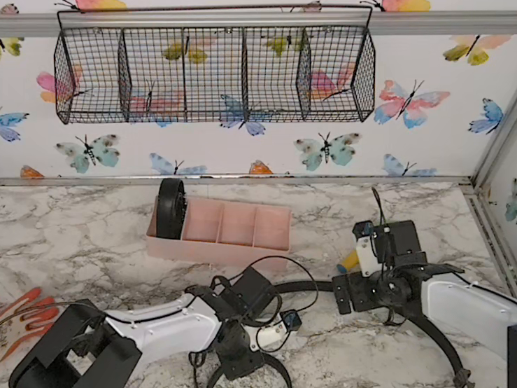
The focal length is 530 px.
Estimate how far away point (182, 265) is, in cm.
108.2
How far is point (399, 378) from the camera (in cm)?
93.1
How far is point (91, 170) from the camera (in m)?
1.26
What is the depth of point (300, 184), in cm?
123.2
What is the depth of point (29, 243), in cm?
112.4
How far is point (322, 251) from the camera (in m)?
1.11
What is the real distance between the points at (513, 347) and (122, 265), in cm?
74.8
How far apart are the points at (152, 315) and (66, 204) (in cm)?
66.1
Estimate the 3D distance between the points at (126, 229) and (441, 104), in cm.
72.4
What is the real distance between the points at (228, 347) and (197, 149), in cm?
60.7
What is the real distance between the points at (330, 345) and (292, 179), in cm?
45.2
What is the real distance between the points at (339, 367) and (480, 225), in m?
0.51
